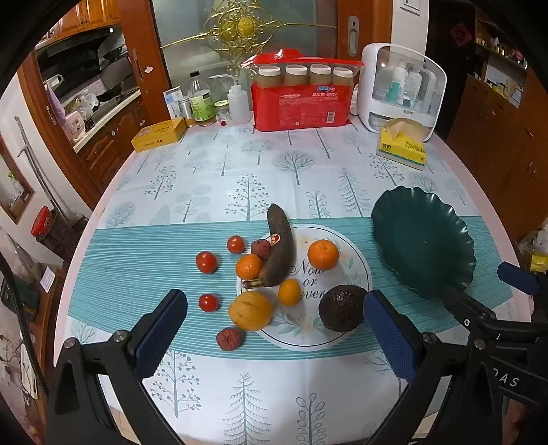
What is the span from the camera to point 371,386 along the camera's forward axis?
0.199 meters

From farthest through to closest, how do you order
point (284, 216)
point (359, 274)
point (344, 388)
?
point (284, 216)
point (359, 274)
point (344, 388)

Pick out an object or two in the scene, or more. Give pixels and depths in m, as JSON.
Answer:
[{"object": "overripe brown banana", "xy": [279, 249], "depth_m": 0.293}, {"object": "large orange", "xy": [249, 309], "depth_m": 0.230}, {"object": "dark avocado", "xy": [342, 308], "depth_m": 0.222}, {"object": "white round mat", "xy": [356, 259], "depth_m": 0.311}]

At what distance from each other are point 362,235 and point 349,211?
0.183 feet

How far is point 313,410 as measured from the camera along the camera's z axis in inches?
7.49

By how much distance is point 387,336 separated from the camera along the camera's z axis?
77 millimetres

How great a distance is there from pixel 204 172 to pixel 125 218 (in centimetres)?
21.9

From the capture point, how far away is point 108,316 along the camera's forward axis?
267 millimetres

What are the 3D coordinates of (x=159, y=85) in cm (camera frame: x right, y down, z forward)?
(-40.7, -52.6, 53.8)

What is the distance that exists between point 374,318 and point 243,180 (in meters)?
0.387

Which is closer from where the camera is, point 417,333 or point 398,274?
point 417,333

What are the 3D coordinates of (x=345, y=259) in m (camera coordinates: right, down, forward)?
(0.113, 0.043, 0.313)

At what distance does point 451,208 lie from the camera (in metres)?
0.322

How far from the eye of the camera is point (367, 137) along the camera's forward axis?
1.714ft

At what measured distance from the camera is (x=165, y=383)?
0.212 metres

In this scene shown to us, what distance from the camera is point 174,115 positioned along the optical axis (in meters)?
0.606

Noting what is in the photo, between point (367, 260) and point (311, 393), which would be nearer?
point (311, 393)

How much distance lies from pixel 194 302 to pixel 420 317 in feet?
1.136
